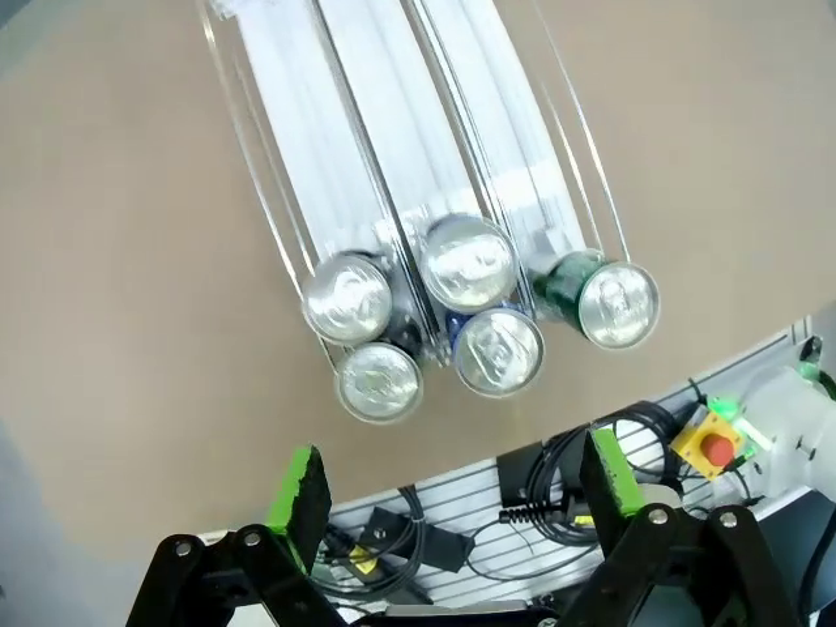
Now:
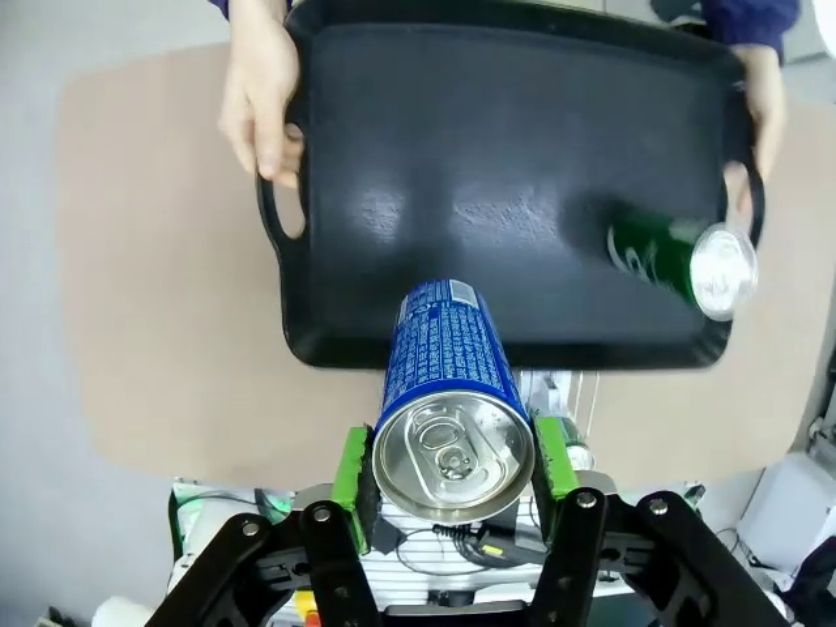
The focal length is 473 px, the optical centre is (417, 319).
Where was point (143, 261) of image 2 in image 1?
[26, 292]
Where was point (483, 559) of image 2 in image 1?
[585, 536]
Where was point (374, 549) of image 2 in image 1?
[437, 569]
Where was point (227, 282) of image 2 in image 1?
[103, 271]
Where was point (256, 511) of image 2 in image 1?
hidden
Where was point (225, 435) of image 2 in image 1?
[171, 470]
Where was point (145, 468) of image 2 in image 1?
[118, 543]
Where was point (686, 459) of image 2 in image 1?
[787, 287]
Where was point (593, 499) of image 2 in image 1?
on the gripper
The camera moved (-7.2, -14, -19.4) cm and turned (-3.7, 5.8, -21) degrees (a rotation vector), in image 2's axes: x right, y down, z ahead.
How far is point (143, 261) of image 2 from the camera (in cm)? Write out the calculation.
In image 1: (26, 292)
Lens distortion: too large to triangulate
Estimated depth ≈ 53.9 cm
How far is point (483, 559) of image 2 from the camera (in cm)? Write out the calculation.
In image 1: (585, 536)
Lens distortion: too large to triangulate
Estimated depth ≈ 83.2 cm
